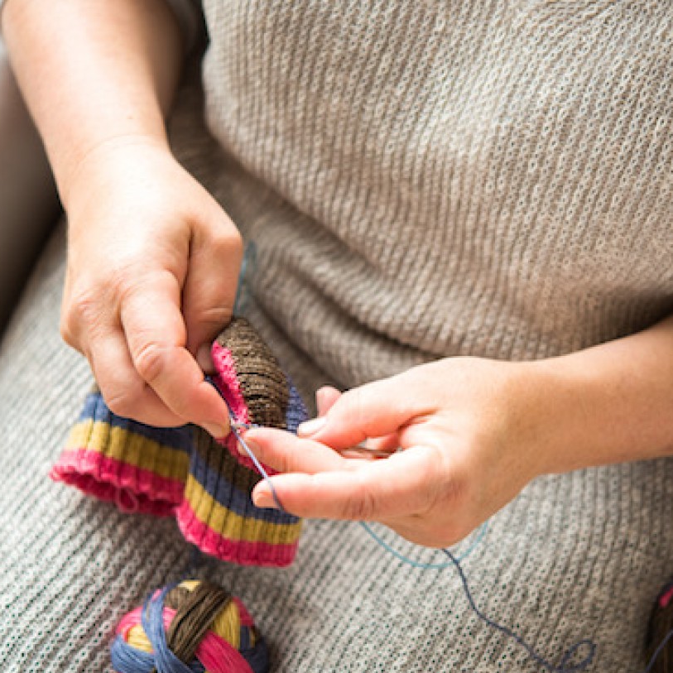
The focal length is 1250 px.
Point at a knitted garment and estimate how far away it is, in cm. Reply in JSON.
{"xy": [195, 459], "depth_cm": 66.0}
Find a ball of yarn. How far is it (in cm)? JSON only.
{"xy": [188, 651], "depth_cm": 63.8}
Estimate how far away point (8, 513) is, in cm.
68.6
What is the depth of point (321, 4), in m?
0.668
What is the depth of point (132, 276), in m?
0.621
